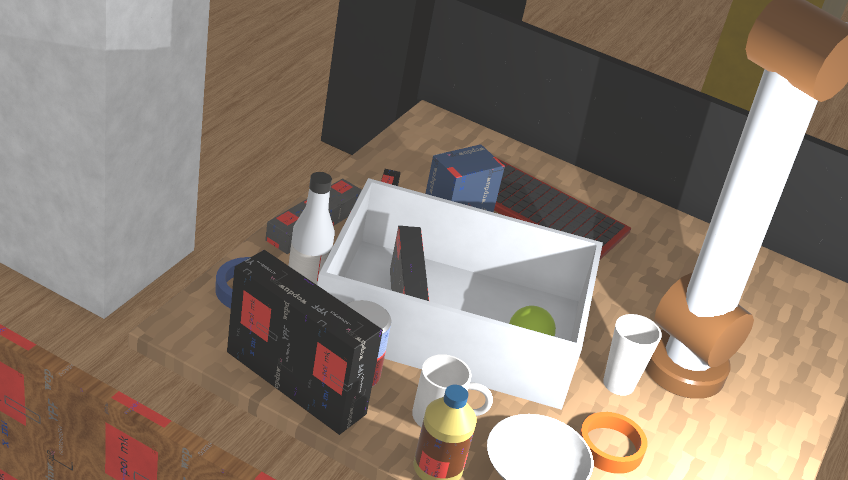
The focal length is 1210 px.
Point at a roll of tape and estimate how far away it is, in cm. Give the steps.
Position in the image: (623, 428)
Edges: (581, 430), (643, 455)
Size in the image = sqrt((643 - 581)^2 + (455 - 430)^2) = 67 px
Real size: about 9.0 cm
Distance from the camera = focal length * real size / size in the image = 1210 * 9.0 / 67 = 162.5 cm
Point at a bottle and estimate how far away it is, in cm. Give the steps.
Position in the image: (313, 230)
Edges: (295, 224), (333, 230)
Size in the image = sqrt((333 - 295)^2 + (230 - 224)^2) = 38 px
Real size: about 5.4 cm
Distance from the camera = focal length * real size / size in the image = 1210 * 5.4 / 38 = 171.9 cm
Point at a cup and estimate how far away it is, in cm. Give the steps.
Position in the image: (630, 352)
Edges: (608, 389), (644, 317)
Size in the image = sqrt((644 - 608)^2 + (389 - 317)^2) = 80 px
Real size: about 11.9 cm
Distance from the camera = focal length * real size / size in the image = 1210 * 11.9 / 80 = 180.0 cm
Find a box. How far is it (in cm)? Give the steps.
Position in the image: (303, 340)
Edges: (232, 290), (370, 388)
Size in the image = sqrt((370 - 232)^2 + (388 - 290)^2) = 169 px
Real size: about 23.0 cm
Distance from the camera = focal length * real size / size in the image = 1210 * 23.0 / 169 = 164.7 cm
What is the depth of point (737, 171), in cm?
159.4
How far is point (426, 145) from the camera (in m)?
2.227
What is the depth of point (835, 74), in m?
1.467
